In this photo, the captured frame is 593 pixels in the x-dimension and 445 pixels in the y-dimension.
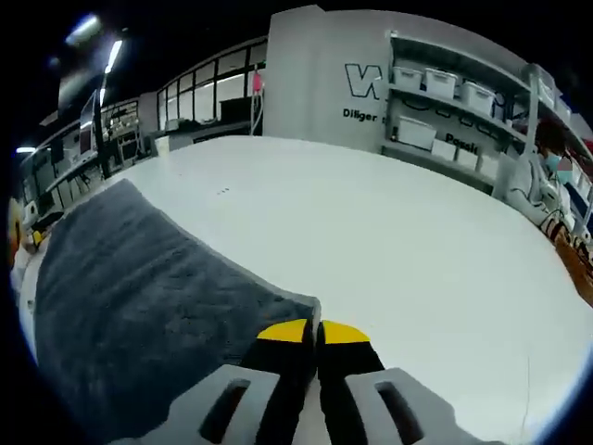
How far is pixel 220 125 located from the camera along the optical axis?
7.213 ft

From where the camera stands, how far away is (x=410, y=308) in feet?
0.495

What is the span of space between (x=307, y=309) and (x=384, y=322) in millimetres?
66

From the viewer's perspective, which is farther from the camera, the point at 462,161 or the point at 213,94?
the point at 213,94

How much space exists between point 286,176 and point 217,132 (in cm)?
237.0

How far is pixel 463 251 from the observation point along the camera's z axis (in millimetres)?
222

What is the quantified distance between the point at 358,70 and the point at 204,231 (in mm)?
2559

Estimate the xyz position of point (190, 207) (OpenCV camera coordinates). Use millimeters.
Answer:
(-189, -39, 277)

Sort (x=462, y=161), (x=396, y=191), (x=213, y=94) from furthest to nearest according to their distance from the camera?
(x=213, y=94) → (x=462, y=161) → (x=396, y=191)

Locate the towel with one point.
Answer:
(130, 307)

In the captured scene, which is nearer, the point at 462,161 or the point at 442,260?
the point at 442,260

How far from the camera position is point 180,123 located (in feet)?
6.976

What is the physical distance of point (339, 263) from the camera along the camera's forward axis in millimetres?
197

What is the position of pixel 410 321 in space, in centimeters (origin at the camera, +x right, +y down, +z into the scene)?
(8.9, 7.8, 13.9)

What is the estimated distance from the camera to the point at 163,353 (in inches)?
3.49

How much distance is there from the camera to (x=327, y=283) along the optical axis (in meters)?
0.175

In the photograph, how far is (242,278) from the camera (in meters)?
0.158

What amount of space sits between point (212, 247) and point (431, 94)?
1865 millimetres
